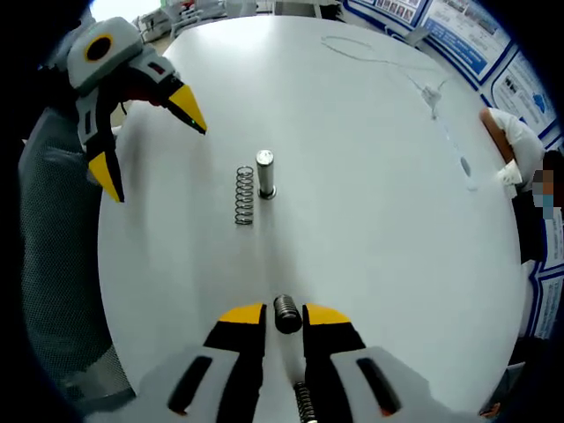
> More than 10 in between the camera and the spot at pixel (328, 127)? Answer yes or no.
no
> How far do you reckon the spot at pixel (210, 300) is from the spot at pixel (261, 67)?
33.1 cm
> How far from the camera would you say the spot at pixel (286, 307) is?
11.4 cm
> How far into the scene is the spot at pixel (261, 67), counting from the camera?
22.8 cm
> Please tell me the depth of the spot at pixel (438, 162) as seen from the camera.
20.6 cm
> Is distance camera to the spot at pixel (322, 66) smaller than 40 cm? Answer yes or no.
yes
